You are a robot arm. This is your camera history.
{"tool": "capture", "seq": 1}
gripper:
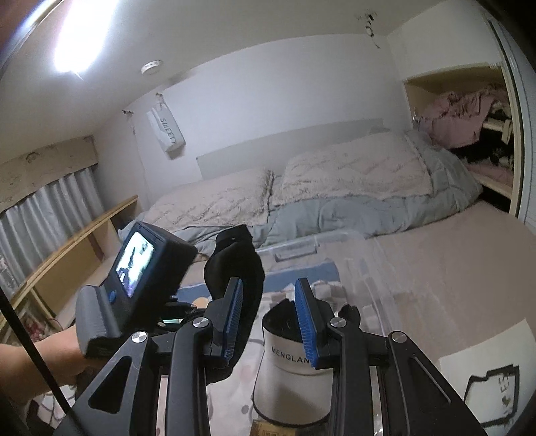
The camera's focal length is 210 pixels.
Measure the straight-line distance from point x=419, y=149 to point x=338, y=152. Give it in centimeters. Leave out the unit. 40.1
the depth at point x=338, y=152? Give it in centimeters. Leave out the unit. 85.2
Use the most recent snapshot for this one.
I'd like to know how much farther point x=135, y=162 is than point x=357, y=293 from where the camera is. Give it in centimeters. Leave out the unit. 68.7
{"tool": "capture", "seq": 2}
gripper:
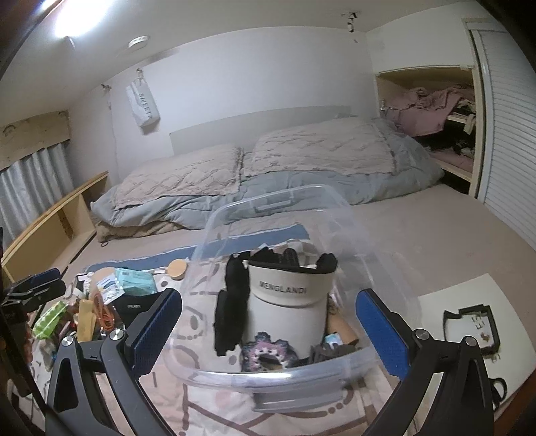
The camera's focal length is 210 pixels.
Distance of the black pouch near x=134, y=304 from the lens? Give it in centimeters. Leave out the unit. 41.1
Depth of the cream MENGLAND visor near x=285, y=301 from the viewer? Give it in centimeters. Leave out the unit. 31.2
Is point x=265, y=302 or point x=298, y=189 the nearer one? point x=265, y=302
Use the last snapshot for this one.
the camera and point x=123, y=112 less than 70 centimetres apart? No.
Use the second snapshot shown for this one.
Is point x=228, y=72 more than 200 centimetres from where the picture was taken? No.
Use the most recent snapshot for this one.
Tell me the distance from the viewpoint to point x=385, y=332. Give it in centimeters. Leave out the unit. 7.4
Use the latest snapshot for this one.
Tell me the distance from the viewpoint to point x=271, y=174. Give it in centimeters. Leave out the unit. 84.4
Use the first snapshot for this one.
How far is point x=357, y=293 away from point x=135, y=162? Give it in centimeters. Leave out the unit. 150.7
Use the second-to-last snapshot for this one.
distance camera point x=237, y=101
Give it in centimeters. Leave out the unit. 100.7
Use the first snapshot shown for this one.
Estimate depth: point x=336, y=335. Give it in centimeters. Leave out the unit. 7.5
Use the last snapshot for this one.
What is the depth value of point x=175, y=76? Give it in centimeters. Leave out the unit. 89.0
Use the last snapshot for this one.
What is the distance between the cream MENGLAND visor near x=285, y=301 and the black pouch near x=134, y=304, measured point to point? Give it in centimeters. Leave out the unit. 38.3
